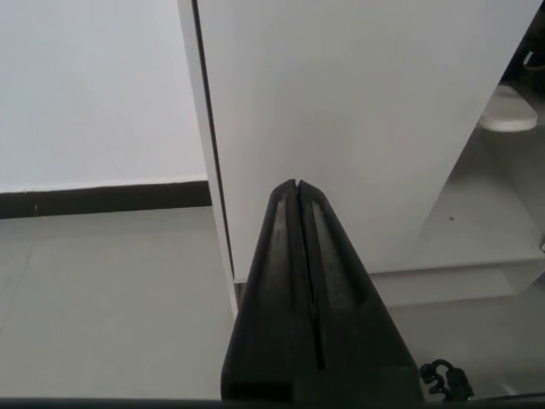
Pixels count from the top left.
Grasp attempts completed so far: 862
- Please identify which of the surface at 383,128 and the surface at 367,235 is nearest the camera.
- The surface at 383,128.
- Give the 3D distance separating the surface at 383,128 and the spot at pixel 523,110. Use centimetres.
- Approx. 18.5 centimetres.
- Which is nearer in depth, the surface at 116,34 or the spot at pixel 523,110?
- The spot at pixel 523,110.
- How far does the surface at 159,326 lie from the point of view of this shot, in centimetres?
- Approx. 57.0 centimetres.
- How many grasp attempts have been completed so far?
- 862 grasp attempts have been completed so far.
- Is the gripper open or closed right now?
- The gripper looks closed, with its two fingers together at the tips.
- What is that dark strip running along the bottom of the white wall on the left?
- It looks like a baseboard where the wall meets the floor.
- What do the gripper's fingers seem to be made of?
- They seem to be made of black plastic.
